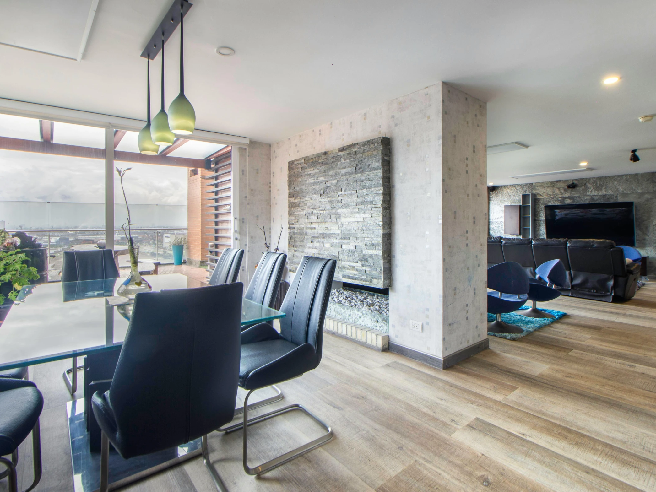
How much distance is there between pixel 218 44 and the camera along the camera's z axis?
227 cm

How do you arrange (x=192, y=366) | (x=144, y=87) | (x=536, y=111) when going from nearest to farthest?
1. (x=192, y=366)
2. (x=144, y=87)
3. (x=536, y=111)

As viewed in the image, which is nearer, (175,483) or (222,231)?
(175,483)

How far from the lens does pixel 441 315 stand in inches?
114

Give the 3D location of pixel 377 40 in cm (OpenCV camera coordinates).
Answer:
(31, -129, 224)

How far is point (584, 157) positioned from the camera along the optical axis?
5955mm

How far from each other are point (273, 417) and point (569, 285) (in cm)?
548

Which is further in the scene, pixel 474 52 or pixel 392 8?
pixel 474 52

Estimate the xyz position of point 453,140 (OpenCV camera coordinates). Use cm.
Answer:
(104, -88, 296)

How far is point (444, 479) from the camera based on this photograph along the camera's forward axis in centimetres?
165

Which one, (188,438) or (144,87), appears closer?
(188,438)

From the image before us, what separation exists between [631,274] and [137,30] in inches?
266

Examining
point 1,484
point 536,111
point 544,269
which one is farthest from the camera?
point 544,269

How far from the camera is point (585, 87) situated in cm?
300

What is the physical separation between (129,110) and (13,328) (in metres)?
2.67

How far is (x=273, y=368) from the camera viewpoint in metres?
1.69

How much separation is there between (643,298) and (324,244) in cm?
548

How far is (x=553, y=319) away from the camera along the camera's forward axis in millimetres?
4407

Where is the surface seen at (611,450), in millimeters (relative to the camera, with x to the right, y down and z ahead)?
(1487, 1072, 1875)

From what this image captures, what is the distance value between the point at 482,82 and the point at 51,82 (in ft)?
11.4

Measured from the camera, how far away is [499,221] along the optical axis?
9768 millimetres

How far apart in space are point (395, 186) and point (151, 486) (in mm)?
2742

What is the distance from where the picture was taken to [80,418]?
6.85ft
